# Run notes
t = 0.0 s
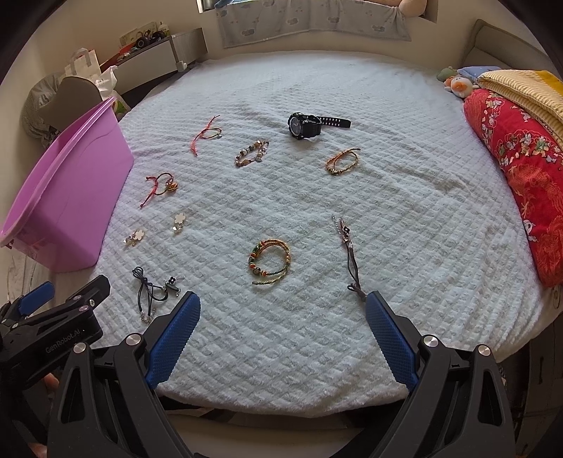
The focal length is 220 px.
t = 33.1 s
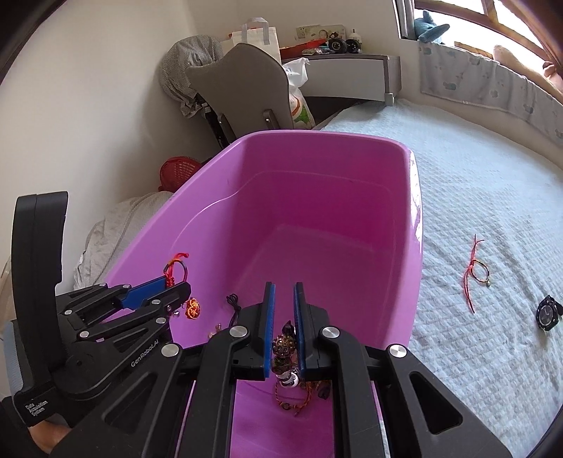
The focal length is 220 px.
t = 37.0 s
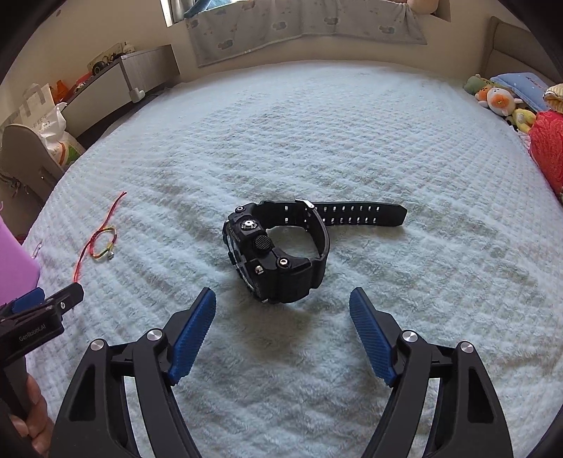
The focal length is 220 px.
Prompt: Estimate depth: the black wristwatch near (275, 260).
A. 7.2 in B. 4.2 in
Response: B. 4.2 in

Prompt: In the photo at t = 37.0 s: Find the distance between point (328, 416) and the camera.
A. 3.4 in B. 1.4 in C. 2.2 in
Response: A. 3.4 in

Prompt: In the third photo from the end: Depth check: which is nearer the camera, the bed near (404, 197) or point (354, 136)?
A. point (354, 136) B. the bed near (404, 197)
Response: B. the bed near (404, 197)

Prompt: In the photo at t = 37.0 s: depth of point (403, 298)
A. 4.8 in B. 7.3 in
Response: A. 4.8 in

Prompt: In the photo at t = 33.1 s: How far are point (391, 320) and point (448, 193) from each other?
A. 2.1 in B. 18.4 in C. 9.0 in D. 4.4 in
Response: B. 18.4 in

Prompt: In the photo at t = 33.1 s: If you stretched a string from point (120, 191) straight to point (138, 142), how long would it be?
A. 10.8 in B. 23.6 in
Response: A. 10.8 in

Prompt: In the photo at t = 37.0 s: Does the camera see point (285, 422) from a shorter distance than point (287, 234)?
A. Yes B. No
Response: A. Yes

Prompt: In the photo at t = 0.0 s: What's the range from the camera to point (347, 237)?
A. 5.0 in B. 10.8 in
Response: B. 10.8 in

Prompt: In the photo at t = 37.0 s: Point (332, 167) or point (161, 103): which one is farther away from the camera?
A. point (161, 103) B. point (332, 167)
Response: A. point (161, 103)

